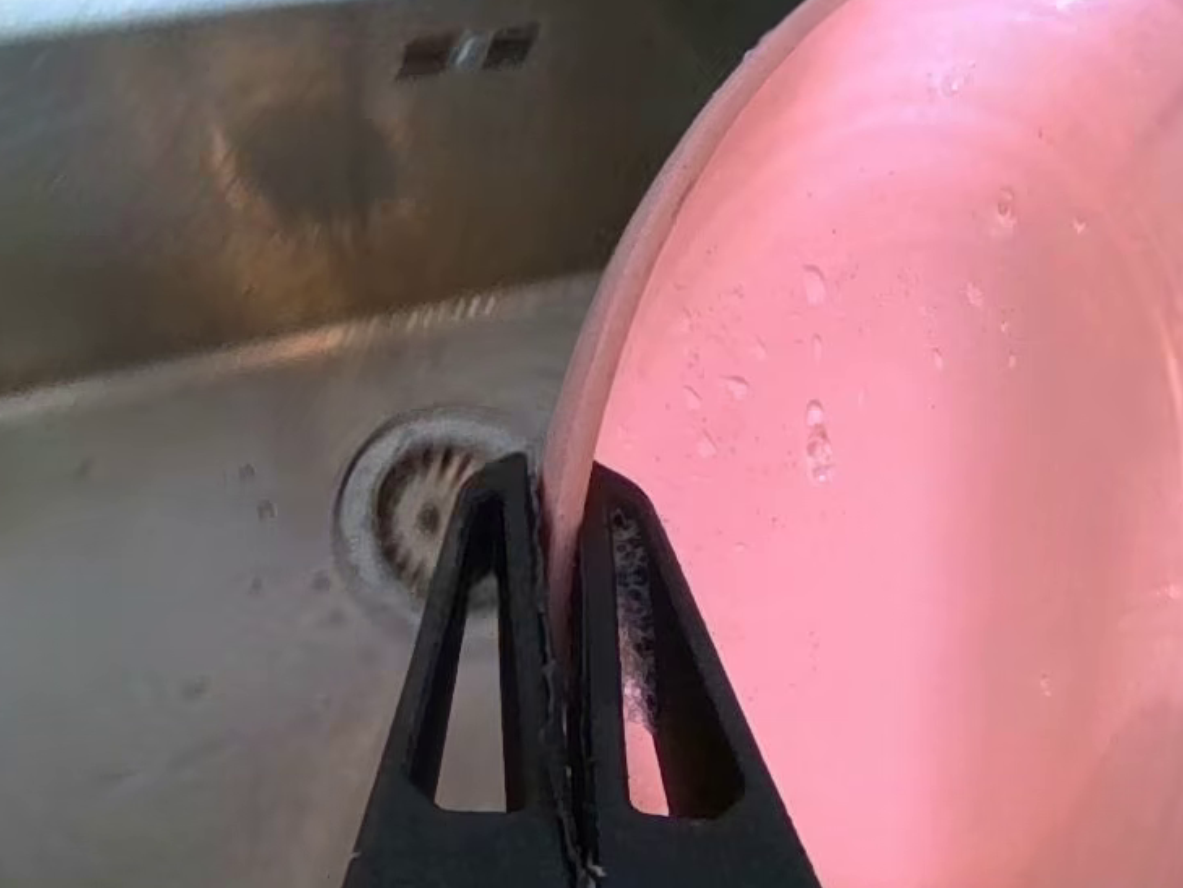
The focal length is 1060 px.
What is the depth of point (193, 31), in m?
0.294
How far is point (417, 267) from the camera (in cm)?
46.1
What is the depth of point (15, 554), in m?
0.427
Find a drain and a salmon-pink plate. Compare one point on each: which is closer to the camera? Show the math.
Drain: at (422, 456), depth ≈ 48.2 cm
Salmon-pink plate: at (971, 367), depth ≈ 19.6 cm
Comparison: 19.6 < 48.2
Closer: salmon-pink plate
